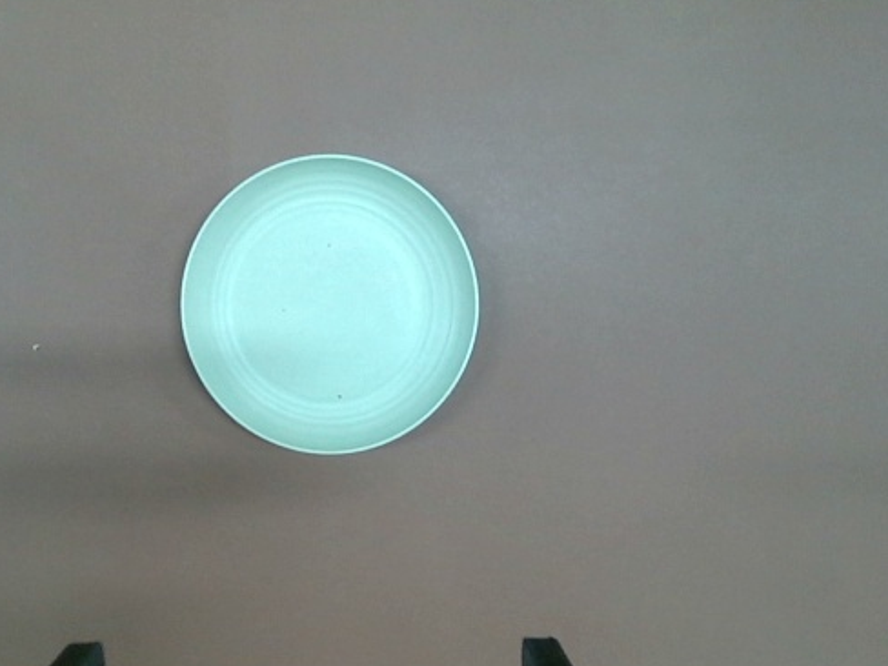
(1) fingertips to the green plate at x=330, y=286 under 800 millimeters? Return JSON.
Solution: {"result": true}
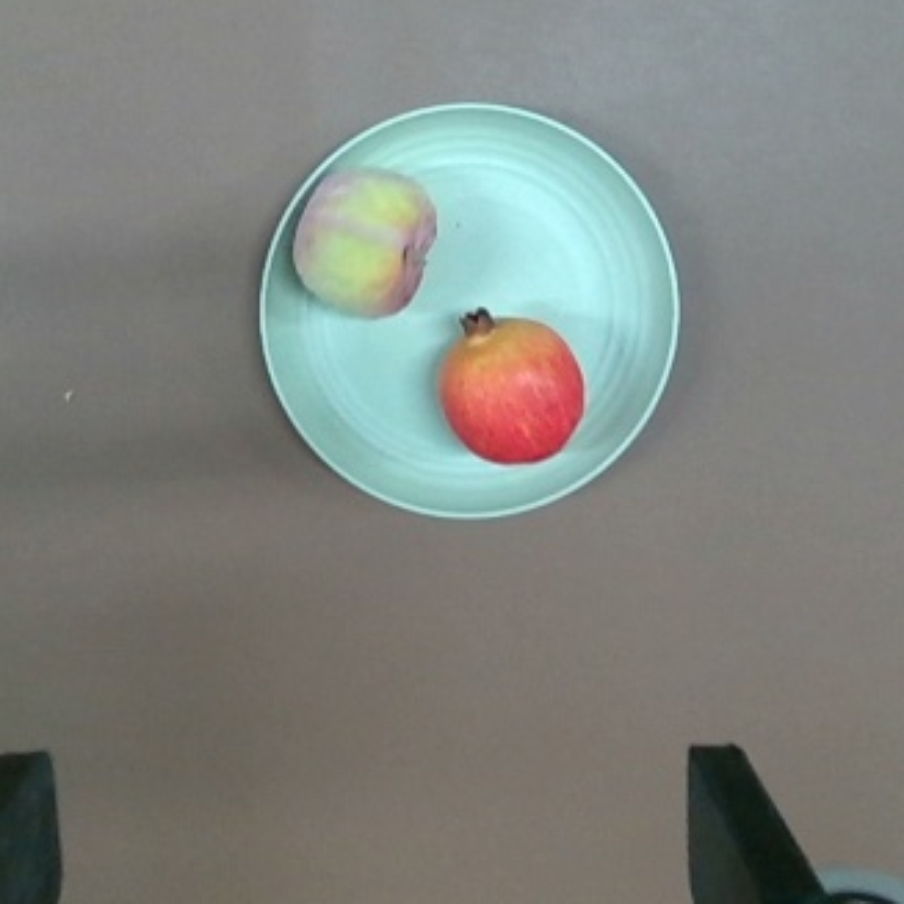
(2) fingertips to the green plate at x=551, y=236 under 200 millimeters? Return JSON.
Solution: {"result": false}
